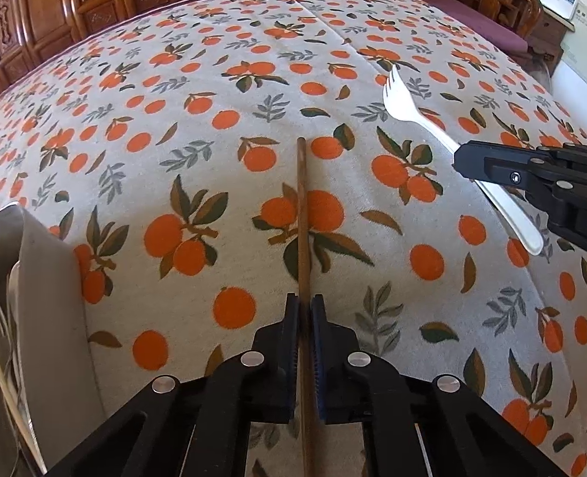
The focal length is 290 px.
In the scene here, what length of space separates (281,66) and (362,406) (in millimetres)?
265

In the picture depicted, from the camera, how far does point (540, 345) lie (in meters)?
0.11

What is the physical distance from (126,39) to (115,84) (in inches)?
6.89

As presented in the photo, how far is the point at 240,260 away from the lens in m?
0.14

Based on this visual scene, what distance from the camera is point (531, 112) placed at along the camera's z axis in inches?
8.61

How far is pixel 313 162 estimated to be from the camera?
0.571ft

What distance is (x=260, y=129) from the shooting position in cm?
18.8

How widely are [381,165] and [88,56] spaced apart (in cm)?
48.7

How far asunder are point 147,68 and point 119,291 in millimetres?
256

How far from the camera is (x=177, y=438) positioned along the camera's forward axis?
5.4cm

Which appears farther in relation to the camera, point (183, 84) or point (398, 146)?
point (183, 84)

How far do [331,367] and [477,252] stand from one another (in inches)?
4.81

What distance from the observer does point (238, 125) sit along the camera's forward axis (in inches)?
7.54

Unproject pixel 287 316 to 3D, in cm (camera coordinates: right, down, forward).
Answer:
(-0.2, 2.8, 10.0)

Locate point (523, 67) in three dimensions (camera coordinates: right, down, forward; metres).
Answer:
(0.901, -0.675, 0.699)

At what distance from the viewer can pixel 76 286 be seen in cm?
13.0

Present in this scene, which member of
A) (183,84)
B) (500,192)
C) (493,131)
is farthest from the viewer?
(183,84)

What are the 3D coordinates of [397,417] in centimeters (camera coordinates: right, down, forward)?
(2.3, 4.0, 5.2)

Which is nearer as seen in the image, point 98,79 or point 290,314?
point 290,314

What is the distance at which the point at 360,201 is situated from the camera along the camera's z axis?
0.16m

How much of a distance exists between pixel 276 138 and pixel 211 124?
0.05 meters

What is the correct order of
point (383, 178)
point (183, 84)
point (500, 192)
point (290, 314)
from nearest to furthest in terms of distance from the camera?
point (290, 314)
point (500, 192)
point (383, 178)
point (183, 84)

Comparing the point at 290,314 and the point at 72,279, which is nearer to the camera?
the point at 290,314
